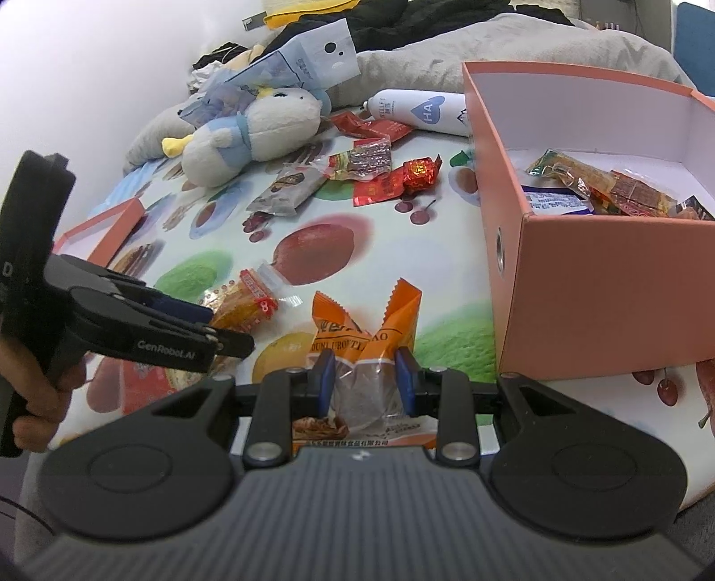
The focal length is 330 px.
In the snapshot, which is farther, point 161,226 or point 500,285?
point 161,226

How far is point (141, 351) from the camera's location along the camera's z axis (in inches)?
5.31

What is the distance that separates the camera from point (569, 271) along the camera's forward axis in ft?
0.355

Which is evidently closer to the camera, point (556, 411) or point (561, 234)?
point (556, 411)

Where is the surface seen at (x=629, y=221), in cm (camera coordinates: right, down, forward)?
(9.3, -1.9, 8.6)

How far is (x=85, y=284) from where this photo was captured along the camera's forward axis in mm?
156

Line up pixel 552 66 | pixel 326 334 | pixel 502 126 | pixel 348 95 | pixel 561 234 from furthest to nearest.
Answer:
pixel 348 95, pixel 502 126, pixel 552 66, pixel 326 334, pixel 561 234

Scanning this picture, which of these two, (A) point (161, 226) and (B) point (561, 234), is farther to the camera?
(A) point (161, 226)

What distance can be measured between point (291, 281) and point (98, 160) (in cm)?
135.4

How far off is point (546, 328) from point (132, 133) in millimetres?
1706

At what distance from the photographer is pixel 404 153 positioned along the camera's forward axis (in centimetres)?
41.2

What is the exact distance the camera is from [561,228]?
0.316ft

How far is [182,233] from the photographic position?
1.326ft

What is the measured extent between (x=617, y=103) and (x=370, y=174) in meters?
0.333

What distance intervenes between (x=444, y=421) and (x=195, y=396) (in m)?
0.064

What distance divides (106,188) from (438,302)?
4.779 ft

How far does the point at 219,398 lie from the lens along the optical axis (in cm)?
7.5

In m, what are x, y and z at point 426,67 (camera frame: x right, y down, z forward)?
(0.114, -0.372, 0.497)

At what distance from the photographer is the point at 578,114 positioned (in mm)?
302

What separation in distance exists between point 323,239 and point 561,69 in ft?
1.094

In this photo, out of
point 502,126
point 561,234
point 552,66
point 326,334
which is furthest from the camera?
point 502,126

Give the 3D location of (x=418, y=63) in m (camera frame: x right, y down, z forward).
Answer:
(0.102, -0.383, 0.502)

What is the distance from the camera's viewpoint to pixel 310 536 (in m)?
0.037
